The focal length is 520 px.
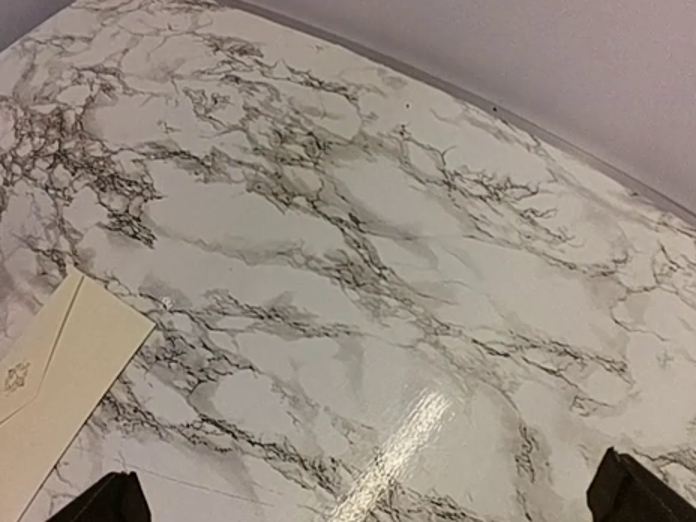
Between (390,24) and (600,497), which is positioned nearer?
(600,497)

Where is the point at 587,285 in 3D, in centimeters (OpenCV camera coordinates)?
(19.6, 2.1, 39.3)

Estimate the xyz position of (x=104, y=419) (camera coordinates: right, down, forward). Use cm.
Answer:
(-18.5, 12.1, 35.1)

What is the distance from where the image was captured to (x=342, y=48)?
57.5 centimetres

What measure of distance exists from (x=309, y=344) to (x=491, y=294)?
0.14 meters

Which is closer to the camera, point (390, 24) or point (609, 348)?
point (609, 348)

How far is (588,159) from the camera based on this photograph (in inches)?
18.40

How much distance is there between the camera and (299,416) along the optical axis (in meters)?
0.35

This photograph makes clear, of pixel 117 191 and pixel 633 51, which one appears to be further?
pixel 117 191

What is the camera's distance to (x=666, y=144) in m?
0.41

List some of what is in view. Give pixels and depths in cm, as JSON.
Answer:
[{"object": "envelope", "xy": [44, 392], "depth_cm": 36.0}]

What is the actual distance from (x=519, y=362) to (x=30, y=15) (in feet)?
2.99

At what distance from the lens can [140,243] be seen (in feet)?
1.44

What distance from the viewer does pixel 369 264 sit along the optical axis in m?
0.41

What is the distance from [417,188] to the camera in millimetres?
455

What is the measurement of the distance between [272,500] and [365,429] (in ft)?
0.26

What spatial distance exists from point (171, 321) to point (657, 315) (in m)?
0.40

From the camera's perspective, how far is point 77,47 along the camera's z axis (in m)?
0.63
